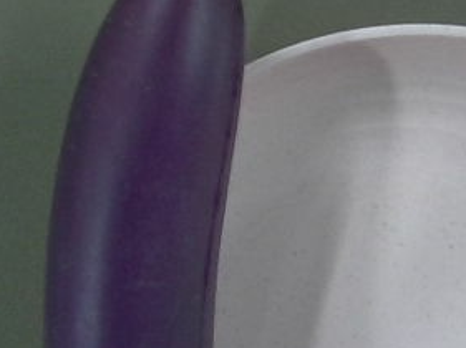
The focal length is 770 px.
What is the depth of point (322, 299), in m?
0.225
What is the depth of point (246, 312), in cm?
22.6
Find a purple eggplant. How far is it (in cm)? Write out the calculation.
Pixel: (148, 145)
Edge pixels: (52, 218), (219, 230)
Apparent size = √((219 - 52)² + (230 - 218)²) = 167 px
True size ≈ 3.8 cm
Distance from the camera = focal length × true size / apparent size = 770 × 3.8 / 167 = 17.5 cm
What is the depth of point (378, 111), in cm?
22.0
